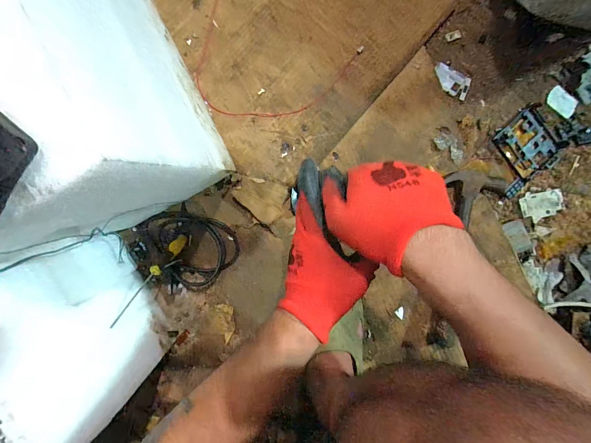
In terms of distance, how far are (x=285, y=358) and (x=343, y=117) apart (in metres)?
0.399

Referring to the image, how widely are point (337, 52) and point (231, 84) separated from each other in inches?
7.45

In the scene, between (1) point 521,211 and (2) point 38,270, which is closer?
(2) point 38,270

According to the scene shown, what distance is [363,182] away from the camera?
263mm

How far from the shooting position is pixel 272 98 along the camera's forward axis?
0.509 m

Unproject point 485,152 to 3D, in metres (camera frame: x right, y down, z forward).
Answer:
(0.348, -0.127, 0.548)

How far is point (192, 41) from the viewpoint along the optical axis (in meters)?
0.522

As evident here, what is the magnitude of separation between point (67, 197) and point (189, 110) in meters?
0.227

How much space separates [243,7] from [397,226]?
49.6 centimetres

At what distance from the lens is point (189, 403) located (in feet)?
0.841

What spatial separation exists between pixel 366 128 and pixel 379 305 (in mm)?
320

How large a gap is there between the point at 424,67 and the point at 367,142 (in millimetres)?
166

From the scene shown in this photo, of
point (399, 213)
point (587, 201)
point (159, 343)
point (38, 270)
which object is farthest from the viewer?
point (587, 201)

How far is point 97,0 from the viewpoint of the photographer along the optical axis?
1.026 feet

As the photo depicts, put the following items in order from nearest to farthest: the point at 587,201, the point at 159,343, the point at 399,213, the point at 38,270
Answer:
1. the point at 399,213
2. the point at 38,270
3. the point at 159,343
4. the point at 587,201

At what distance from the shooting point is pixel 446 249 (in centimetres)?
22.6

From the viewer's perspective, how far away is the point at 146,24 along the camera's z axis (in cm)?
41.2

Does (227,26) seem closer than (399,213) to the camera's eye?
No

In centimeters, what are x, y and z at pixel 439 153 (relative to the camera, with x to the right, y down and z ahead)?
(25.8, -12.1, 53.5)

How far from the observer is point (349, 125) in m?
0.520

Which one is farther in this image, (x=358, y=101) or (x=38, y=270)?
(x=358, y=101)

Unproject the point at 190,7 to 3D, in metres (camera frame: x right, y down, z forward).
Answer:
(-0.186, -0.379, 0.529)

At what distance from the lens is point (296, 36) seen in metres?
0.506
